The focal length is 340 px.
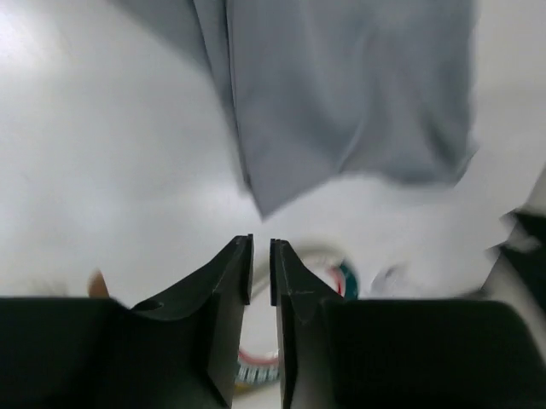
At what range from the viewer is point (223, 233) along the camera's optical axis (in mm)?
337

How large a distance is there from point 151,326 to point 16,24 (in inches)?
9.60

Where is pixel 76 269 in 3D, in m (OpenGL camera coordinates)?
(-0.166, -0.052, -0.280)

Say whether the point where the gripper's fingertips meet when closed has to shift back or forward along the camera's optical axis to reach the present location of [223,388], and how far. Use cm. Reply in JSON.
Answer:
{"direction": "back", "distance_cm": 6.5}

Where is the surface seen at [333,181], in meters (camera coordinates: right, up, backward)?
(0.067, 0.030, -0.375)

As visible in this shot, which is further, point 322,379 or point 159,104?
point 159,104

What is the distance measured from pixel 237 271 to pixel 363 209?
13.29 inches

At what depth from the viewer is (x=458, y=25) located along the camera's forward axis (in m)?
0.366

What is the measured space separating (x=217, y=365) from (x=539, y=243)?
34.5cm

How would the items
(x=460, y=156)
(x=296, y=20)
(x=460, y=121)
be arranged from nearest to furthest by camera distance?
1. (x=296, y=20)
2. (x=460, y=121)
3. (x=460, y=156)

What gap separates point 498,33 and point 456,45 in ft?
0.263

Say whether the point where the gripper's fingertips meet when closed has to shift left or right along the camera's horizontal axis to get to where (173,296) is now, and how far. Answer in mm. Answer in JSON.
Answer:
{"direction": "left", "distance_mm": 18}

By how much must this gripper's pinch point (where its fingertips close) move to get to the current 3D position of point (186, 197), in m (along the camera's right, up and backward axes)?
(-0.072, 0.026, -0.151)

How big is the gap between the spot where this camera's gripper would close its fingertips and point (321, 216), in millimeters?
251

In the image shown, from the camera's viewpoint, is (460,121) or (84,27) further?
(460,121)

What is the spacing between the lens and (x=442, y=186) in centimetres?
48.4

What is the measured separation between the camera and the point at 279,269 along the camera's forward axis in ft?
0.342

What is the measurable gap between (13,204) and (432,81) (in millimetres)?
423

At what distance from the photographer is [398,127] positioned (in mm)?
389

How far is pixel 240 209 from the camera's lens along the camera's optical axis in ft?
1.095

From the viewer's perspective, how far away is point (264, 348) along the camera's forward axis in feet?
1.439

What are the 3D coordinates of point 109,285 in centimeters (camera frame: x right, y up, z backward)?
(-14.8, -7.1, -30.1)

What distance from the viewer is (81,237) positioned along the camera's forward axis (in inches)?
10.65

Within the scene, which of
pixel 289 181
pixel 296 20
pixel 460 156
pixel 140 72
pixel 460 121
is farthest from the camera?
pixel 460 156

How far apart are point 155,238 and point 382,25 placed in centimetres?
29.3

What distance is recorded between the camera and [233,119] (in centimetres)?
28.8

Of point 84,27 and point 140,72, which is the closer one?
point 84,27
